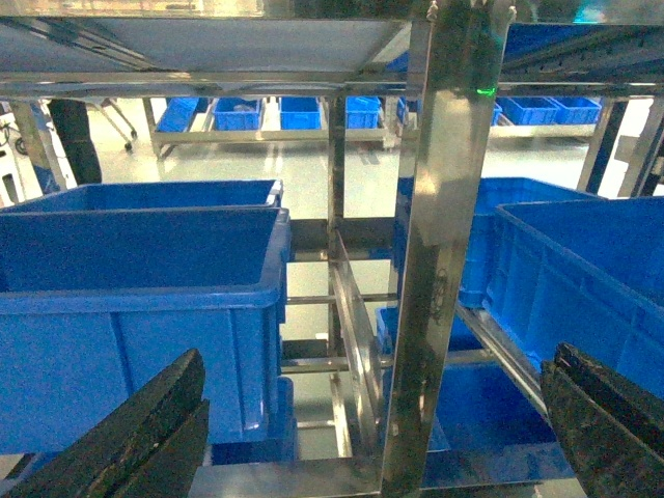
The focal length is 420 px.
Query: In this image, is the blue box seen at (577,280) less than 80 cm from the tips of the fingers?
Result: yes
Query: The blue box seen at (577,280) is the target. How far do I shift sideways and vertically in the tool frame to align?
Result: 24.6 cm right, 17.9 cm down
